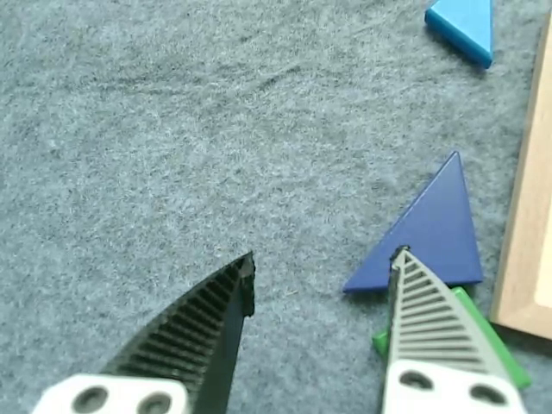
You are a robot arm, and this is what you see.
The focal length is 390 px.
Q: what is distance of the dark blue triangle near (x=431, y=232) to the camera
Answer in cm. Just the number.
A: 13
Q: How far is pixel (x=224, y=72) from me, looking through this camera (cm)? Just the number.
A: 18
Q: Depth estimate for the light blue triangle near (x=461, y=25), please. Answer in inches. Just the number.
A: 6
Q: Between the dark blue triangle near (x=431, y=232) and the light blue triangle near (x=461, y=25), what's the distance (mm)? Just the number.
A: 83
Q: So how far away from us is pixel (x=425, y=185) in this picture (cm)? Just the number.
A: 14
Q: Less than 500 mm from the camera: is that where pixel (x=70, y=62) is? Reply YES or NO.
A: YES
